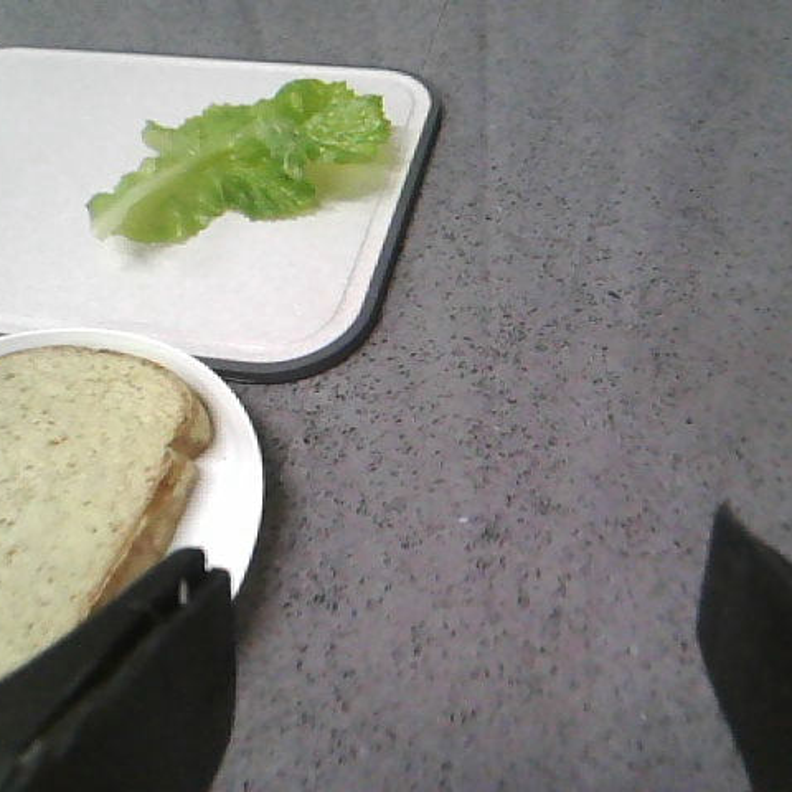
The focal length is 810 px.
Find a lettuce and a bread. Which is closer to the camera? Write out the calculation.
Lettuce: at (236, 157), depth ~ 40.8 cm
Bread: at (60, 471), depth ~ 26.6 cm
Compare the depths: 26.6 < 40.8
Closer to the camera: bread
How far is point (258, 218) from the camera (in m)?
0.40
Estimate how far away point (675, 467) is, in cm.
30.8
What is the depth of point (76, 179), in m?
0.43
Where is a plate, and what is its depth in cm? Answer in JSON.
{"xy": [221, 518], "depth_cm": 28.0}
